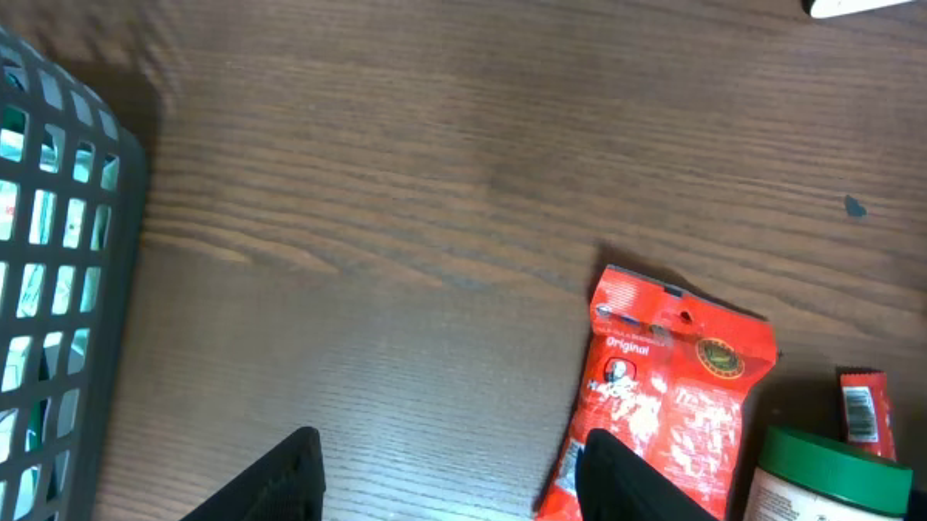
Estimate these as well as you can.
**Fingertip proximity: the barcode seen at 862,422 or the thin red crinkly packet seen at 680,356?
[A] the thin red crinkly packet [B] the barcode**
[A] the thin red crinkly packet

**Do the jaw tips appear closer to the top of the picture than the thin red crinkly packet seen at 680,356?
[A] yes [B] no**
[B] no

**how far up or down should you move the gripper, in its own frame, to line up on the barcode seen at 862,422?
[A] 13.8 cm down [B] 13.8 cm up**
[A] 13.8 cm down

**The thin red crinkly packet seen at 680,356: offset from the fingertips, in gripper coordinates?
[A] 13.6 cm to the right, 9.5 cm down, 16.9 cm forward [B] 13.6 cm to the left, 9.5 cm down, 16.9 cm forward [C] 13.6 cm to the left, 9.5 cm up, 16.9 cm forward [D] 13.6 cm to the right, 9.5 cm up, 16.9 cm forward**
[A] 13.6 cm to the right, 9.5 cm down, 16.9 cm forward

